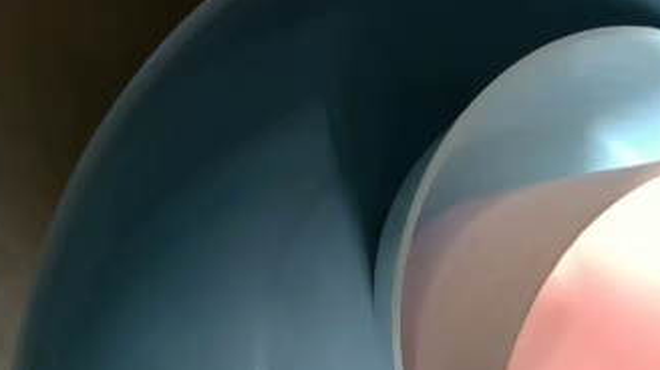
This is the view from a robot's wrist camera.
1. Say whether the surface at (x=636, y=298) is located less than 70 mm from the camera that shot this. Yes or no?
No.
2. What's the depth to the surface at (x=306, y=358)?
Around 161 mm.
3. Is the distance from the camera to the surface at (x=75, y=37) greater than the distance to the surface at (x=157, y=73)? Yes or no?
Yes.
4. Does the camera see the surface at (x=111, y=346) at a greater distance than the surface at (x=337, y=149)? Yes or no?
No.
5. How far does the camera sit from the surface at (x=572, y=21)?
Around 154 mm.
